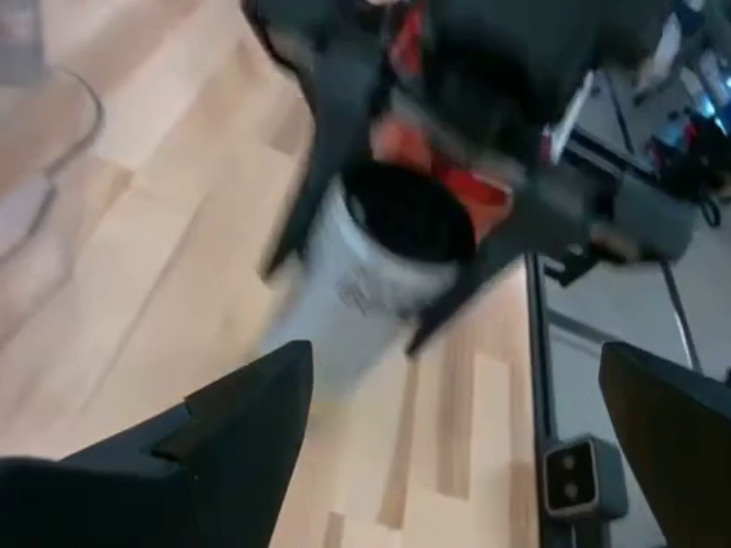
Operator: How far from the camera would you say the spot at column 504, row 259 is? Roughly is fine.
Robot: Approximately 18 centimetres
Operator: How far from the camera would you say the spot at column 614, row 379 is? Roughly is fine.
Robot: Approximately 9 centimetres
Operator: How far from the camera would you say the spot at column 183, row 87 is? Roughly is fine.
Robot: Approximately 40 centimetres
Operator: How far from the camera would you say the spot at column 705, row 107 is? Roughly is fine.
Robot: Approximately 287 centimetres
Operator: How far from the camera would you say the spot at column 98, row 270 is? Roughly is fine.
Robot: Approximately 29 centimetres
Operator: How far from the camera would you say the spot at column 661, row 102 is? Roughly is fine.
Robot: Approximately 322 centimetres
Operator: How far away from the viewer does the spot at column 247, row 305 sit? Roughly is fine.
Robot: Approximately 32 centimetres
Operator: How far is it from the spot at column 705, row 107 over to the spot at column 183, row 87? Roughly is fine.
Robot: Approximately 347 centimetres
